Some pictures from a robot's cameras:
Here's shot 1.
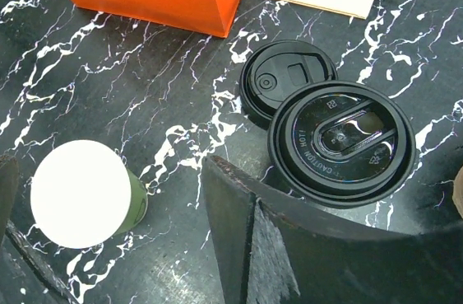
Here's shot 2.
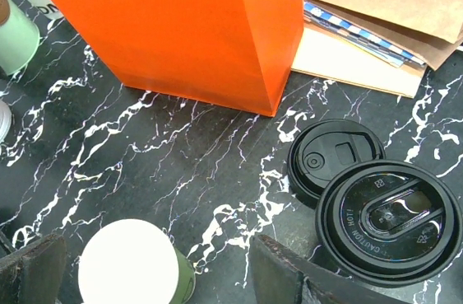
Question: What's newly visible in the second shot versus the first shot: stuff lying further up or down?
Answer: Up

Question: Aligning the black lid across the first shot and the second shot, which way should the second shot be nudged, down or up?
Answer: Up

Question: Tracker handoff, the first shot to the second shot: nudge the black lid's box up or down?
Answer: Down

